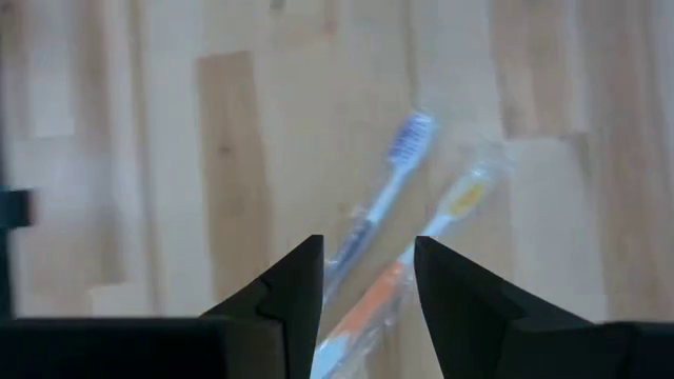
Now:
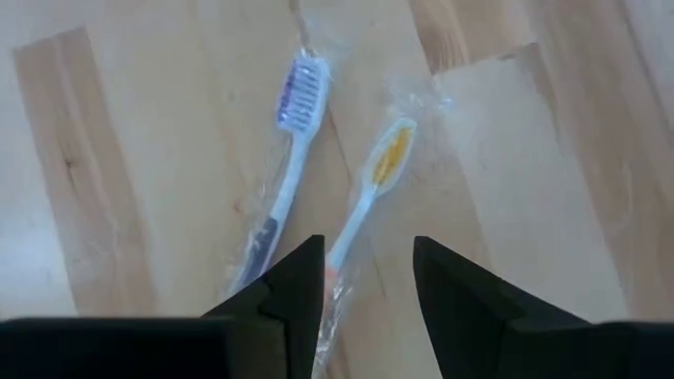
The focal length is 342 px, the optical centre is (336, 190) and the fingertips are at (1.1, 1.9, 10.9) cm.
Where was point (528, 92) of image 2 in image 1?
[573, 168]
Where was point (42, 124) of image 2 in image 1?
[208, 118]
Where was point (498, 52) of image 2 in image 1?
[558, 133]
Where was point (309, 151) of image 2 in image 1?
[405, 179]
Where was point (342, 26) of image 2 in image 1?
[448, 95]
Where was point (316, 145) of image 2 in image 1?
[412, 177]
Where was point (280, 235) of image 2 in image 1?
[373, 234]
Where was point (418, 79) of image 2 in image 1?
[494, 142]
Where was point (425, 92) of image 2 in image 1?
[498, 153]
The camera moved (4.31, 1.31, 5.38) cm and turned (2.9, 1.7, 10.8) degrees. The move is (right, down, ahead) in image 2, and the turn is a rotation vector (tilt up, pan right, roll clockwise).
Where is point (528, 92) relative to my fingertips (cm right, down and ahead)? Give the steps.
Same point in image 1: (573, 168)
Lens distortion: small
Corrected for the turn = (573, 168) rotated by (-2.9, -1.7, -10.8) degrees = (551, 144)
Parallax in y = 144 - 92 = 52 px
Pixels from centre = 144 - 190 = -46 px
Depth = (focal length * move down - pixels from centre * move ahead) / parallax = (342 * 1.31 - (-46) * 5.38) / 52 = (448.02 - (-247.48)) / 52 = 695.5 / 52 = 13.4 cm
Right of the camera = (x - centre x) * depth / focal length = (528 - 336) * 13.4 / 342 = 7.5 cm
Down from the camera = (y - centre y) * depth / focal length = (92 - 190) * 13.4 / 342 = -3.8 cm
From the fingertips = (right, down, depth) - fingertips = (7.5, -3.8, 13.4) - (1.1, 1.9, 10.9) = (6.4, -5.7, 2.5) cm
Between the fingers? no
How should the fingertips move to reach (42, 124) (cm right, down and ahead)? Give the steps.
Same point in image 1: (208, 118)
Lens distortion: small
Corrected for the turn = (208, 118) rotated by (-2.9, -1.7, -10.8) degrees = (188, 161)
Parallax in x = 188 - 42 = 146 px
Pixels from centre = 188 - 336 = -148 px
Depth = (focal length * move right - pixels from centre * move ahead) / parallax = (342 * 4.31 - (-148) * 5.38) / 146 = (1474.02 - (-796.24)) / 146 = 2270.26 / 146 = 15.5 cm
Right of the camera: about -13.5 cm
Down from the camera: about -3.0 cm
From the fingertips = (right, down, depth) - fingertips = (-13.5, -3.0, 15.5) - (1.1, 1.9, 10.9) = (-14.6, -4.9, 4.6) cm
Between the fingers? no
